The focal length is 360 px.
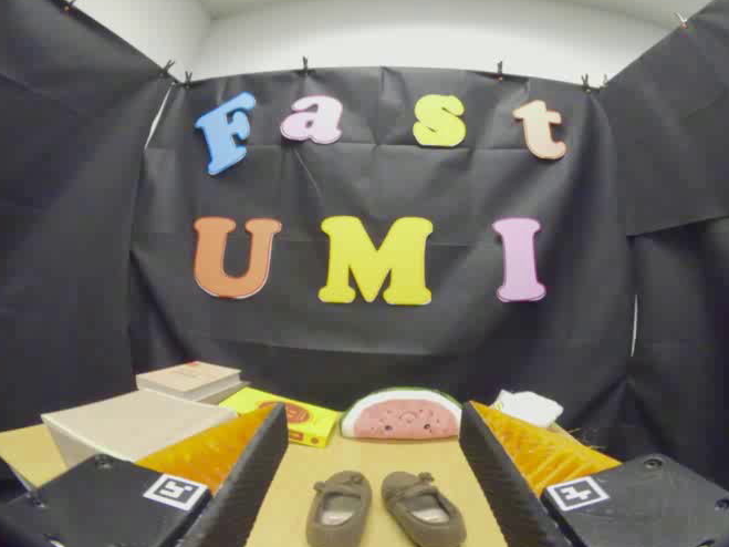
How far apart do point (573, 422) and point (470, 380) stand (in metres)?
0.425

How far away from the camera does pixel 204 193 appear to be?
4.076 feet

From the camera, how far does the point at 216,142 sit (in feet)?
4.210

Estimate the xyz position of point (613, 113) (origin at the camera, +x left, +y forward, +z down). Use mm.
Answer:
(-999, 1033, -723)

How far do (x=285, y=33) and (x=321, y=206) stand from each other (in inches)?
53.90

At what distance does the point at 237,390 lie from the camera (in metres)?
0.884

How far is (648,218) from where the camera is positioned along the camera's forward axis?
34.99 inches

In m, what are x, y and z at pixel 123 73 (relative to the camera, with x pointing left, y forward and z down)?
(1.099, 1.041, -0.965)

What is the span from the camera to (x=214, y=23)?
1679 millimetres

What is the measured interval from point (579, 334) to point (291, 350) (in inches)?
36.63

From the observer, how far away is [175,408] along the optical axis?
1.688ft

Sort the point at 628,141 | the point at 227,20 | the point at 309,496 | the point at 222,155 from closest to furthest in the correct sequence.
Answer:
the point at 309,496
the point at 628,141
the point at 222,155
the point at 227,20

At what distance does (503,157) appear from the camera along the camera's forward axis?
112.5cm

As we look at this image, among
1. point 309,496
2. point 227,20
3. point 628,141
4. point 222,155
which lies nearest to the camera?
point 309,496

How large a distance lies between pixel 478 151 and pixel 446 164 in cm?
13.9

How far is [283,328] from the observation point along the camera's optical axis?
1121 mm

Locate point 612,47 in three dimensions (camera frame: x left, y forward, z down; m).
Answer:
(-1.391, 1.223, -1.447)

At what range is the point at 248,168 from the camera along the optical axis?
1238 mm

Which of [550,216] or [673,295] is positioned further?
[550,216]

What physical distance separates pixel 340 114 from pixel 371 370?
41.25 inches

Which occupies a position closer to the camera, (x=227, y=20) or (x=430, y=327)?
(x=430, y=327)

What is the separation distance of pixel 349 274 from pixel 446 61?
1.175 meters

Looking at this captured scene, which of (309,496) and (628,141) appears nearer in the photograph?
(309,496)
